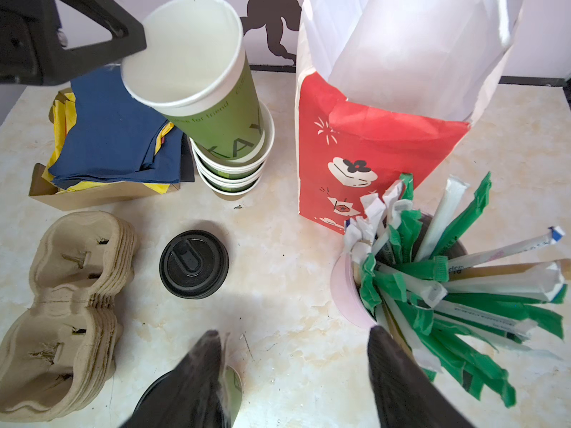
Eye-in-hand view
Is the black lid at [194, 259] more than 60 cm distant from the gripper fingertips along a straight line? Reply YES or NO.
NO.
Going by the image alone, is the tan pulp cup carrier on the right or the left of the black lid?
Left.
Which vertical direction in the image takes the gripper toward the tan pulp cup carrier, down or up?
Down.
